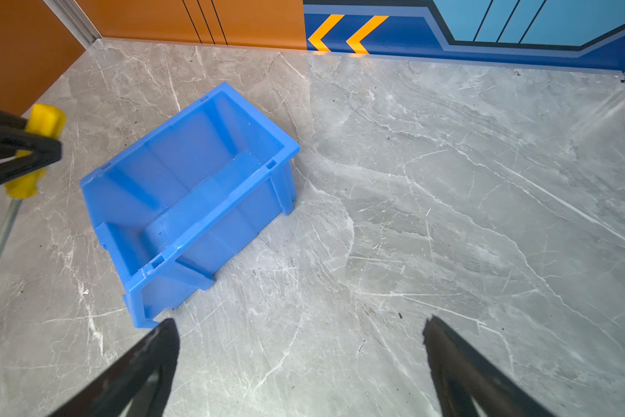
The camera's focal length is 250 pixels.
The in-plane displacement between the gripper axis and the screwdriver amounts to 17.5 cm left and 4.8 cm up.
